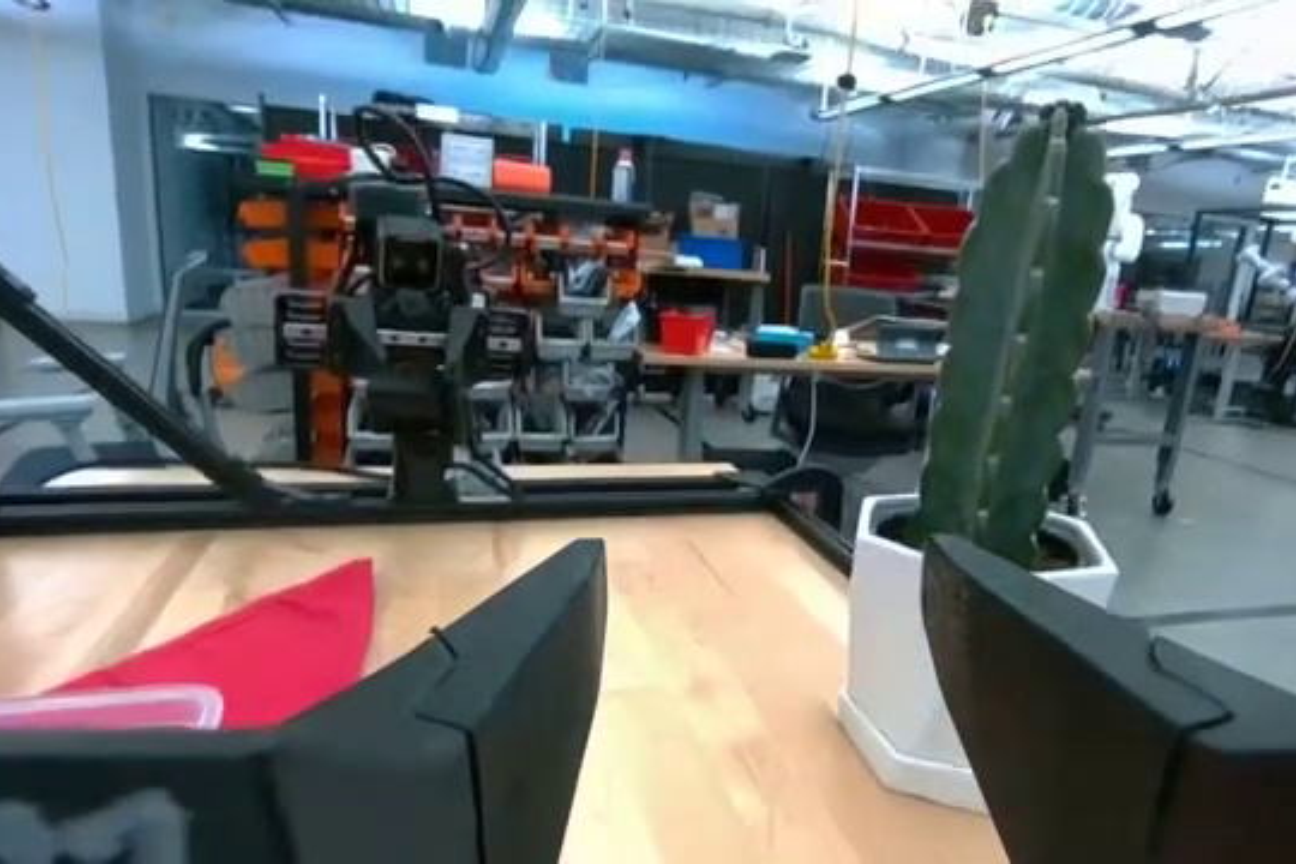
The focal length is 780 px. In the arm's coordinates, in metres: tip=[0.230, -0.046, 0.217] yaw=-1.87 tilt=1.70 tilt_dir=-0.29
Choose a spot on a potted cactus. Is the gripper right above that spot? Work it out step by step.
Potted cactus: pixel (1033, 250)
Where the gripper would land: below the image
Offset right in the image ≈ 0.151 m
Offset up in the image ≈ 0.282 m
Image right, in the arm's axes = (cos(yaw), sin(yaw)) = (cos(-1.87), sin(-1.87)) = (-0.295, -0.956)
Image up, in the arm's axes = (-sin(yaw), cos(yaw)) = (0.956, -0.295)
Move = offset right × image right + offset up × image up = 0.151 × (-0.295, -0.956) + 0.282 × (0.956, -0.295) = (0.225, -0.228) m
New position = tip + move = (0.230, -0.046) + (0.225, -0.228) = (0.455, -0.274) m
Length of the move = √(0.225² + (-0.228)²) = 0.320 m
Lined up (within 0.02 m)? 0.320 ≥ 0.02, so no
